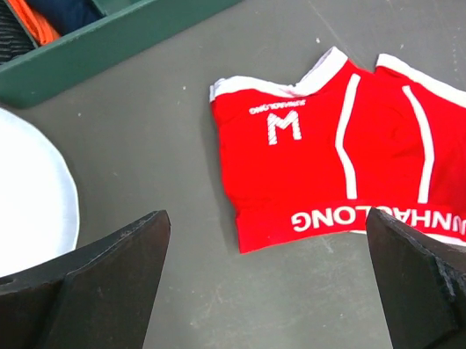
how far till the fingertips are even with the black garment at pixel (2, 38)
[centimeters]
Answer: 17.0 centimeters
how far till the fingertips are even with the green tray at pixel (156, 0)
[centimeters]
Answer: 21.5 centimeters
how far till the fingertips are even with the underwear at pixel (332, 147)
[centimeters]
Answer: 17.9 centimeters
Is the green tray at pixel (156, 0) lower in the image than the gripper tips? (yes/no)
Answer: no
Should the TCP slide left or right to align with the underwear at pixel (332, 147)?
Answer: right
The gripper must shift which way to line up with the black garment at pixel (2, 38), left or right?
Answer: left
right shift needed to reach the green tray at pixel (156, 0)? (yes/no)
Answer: no
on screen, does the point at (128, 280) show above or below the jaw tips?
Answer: below
